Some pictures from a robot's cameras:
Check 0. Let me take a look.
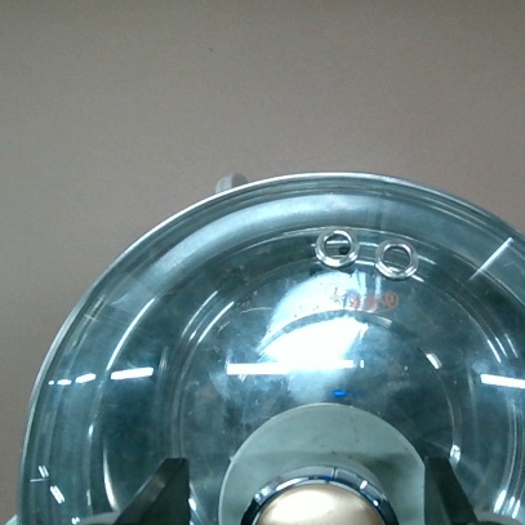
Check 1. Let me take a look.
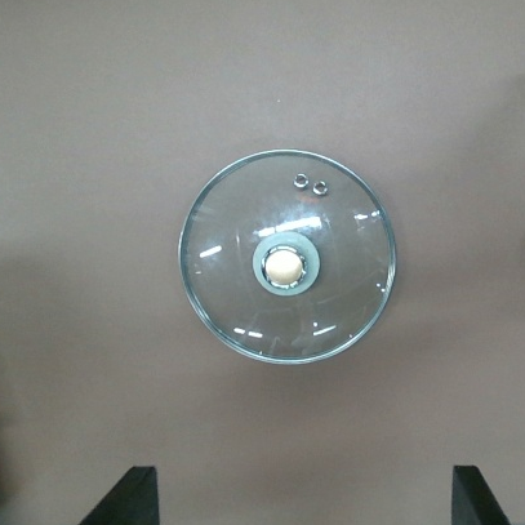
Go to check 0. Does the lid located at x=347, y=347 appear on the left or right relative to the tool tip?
Easy: right.
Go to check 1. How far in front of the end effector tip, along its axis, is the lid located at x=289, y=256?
Roughly 34.8 cm ahead of the tips.
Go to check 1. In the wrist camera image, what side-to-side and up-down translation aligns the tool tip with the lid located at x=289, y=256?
3.9 cm left and 6.4 cm up in the gripper's frame.
